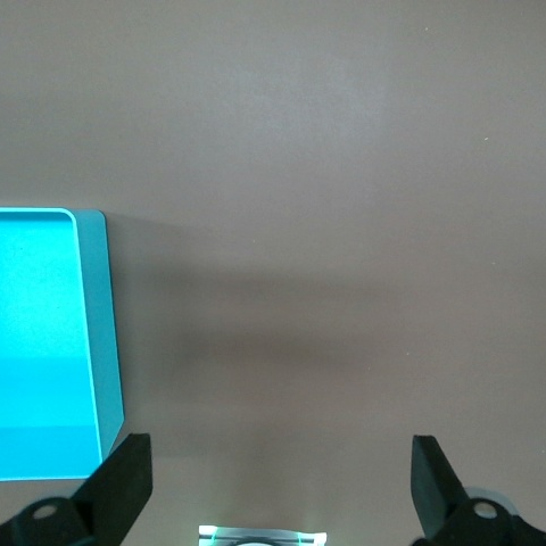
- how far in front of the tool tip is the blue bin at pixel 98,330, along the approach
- approx. 0.353 metres
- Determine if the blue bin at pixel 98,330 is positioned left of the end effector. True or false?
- true
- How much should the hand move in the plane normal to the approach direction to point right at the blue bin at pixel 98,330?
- left by 0.243 metres; down by 0.031 metres
